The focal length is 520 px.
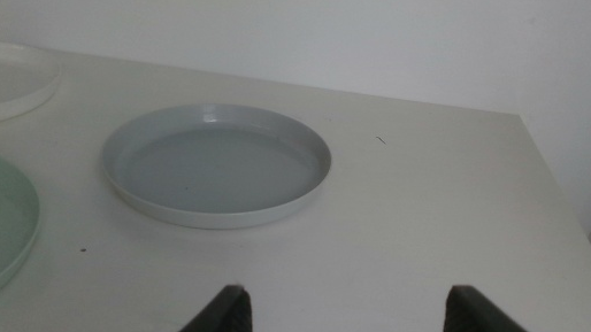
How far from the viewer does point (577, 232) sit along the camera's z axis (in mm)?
413

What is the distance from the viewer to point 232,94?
1.941ft

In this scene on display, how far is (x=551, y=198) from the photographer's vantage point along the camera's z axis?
0.457m

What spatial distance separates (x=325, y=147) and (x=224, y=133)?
10.3 centimetres

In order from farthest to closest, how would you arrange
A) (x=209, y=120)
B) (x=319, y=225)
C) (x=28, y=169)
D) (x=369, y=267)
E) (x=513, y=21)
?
(x=513, y=21) > (x=209, y=120) > (x=28, y=169) > (x=319, y=225) > (x=369, y=267)

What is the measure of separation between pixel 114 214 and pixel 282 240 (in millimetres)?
123

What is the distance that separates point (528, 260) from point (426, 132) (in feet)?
0.683

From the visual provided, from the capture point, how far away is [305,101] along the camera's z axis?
0.595 m

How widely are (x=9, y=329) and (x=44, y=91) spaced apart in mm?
301

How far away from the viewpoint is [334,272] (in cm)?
34.8

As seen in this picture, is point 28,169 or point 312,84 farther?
point 312,84

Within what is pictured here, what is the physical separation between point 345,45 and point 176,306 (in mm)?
387

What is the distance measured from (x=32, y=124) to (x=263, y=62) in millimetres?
257

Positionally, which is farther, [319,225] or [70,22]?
[70,22]

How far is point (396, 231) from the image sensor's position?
39.3 centimetres

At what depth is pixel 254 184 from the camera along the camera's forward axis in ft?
1.414

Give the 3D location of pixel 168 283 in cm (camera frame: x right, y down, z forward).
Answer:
(-7.9, 7.3, 32.7)

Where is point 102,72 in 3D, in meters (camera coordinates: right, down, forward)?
(-0.216, -0.104, 0.605)

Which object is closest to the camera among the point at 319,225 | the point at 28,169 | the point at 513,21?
the point at 319,225

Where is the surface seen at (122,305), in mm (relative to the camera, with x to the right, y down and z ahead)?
(-101, 81, 309)

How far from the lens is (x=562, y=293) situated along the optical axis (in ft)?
1.139

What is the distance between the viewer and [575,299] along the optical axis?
34.4cm

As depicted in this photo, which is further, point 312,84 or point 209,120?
point 312,84
